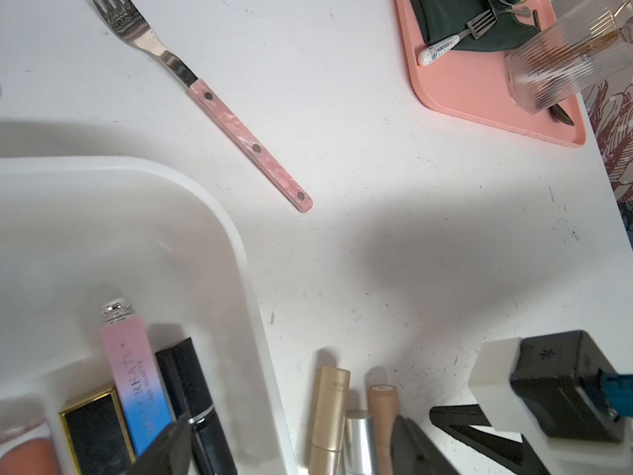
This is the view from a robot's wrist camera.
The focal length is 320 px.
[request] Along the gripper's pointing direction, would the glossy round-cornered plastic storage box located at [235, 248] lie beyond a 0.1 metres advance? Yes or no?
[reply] No.
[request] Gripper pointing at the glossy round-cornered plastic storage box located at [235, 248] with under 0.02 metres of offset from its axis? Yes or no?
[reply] No.
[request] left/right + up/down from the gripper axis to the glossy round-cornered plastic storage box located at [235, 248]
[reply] 0.026 metres to the left, 0.021 metres up.
